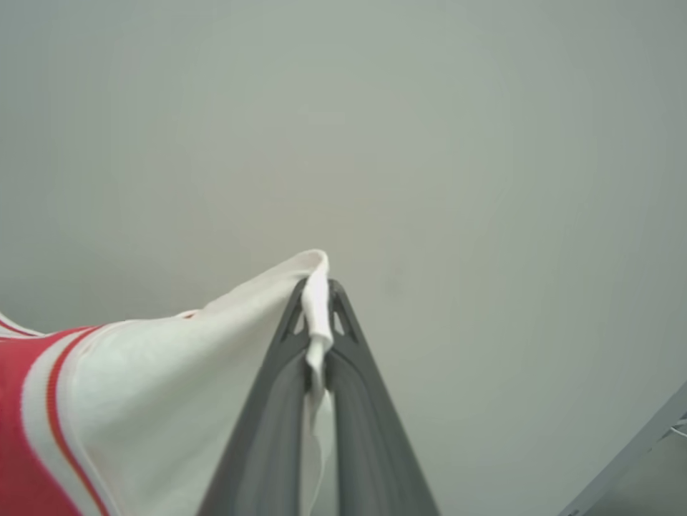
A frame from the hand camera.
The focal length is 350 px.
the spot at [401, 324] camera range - 18 inches
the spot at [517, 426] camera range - 19 inches
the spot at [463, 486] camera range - 21 inches
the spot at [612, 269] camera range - 15 inches
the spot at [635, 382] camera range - 17 inches
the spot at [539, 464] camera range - 20 inches
